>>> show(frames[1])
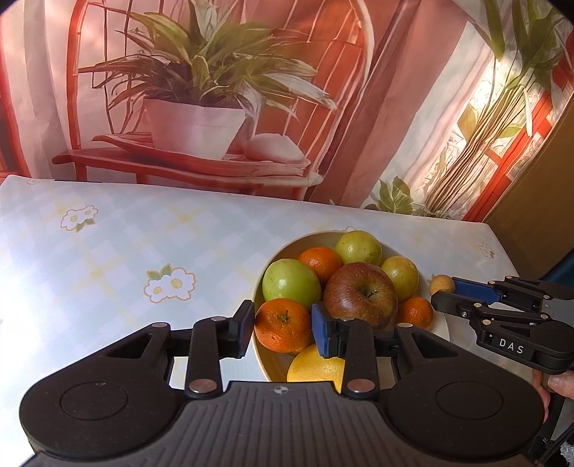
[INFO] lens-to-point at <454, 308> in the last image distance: 0.189 m
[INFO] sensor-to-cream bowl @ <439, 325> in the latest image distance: 0.228 m
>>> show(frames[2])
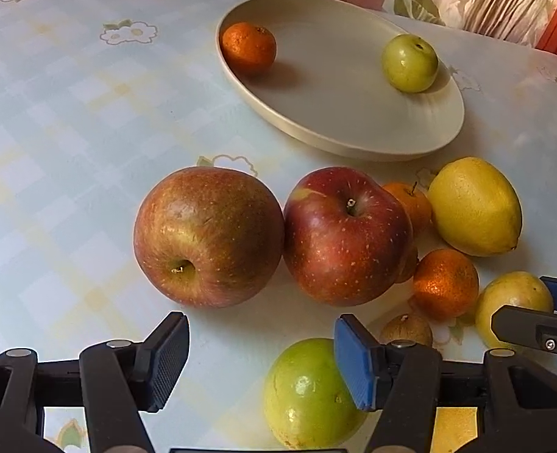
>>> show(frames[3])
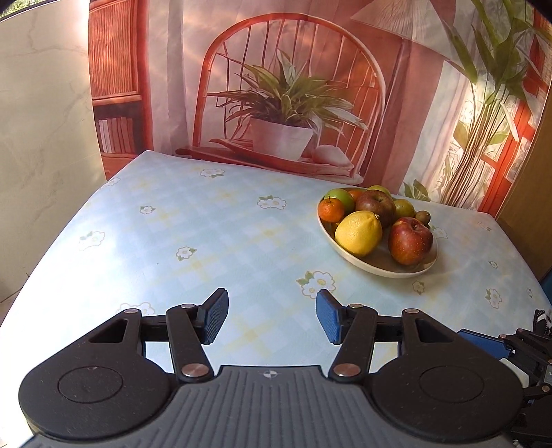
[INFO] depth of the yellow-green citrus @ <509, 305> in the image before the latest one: 0.220 m
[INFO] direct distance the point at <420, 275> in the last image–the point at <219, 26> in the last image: 0.580 m
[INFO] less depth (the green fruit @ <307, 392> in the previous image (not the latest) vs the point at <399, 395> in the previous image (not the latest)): the point at <399, 395> in the previous image (not the latest)
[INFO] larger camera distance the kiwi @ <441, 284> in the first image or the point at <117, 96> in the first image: the point at <117, 96> in the first image
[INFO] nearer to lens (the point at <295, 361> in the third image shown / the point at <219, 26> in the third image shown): the point at <295, 361> in the third image shown
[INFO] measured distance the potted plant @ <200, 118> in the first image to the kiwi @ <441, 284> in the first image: 0.343 m
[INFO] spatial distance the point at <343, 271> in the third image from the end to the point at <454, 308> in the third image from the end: 0.107 m
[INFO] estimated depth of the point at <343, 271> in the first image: 0.198 m
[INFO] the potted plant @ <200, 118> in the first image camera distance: 0.318 m
